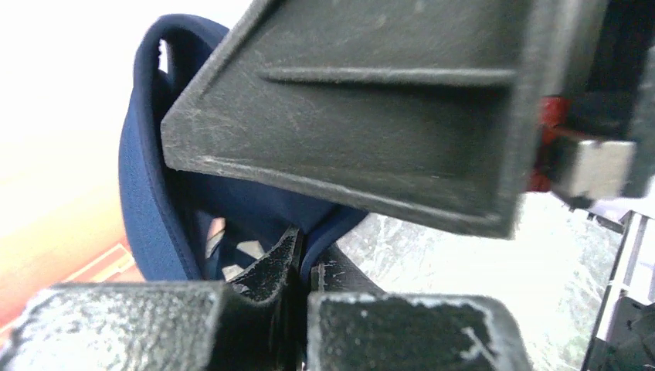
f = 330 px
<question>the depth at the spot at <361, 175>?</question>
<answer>6.5 cm</answer>
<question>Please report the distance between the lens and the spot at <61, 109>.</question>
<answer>46.0 cm</answer>
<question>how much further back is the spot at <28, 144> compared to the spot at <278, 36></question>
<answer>34.0 cm</answer>
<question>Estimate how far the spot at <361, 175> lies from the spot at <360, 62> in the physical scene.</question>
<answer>2.1 cm</answer>
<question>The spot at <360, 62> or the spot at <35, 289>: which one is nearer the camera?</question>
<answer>the spot at <360, 62></answer>
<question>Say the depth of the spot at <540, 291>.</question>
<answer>47.5 cm</answer>
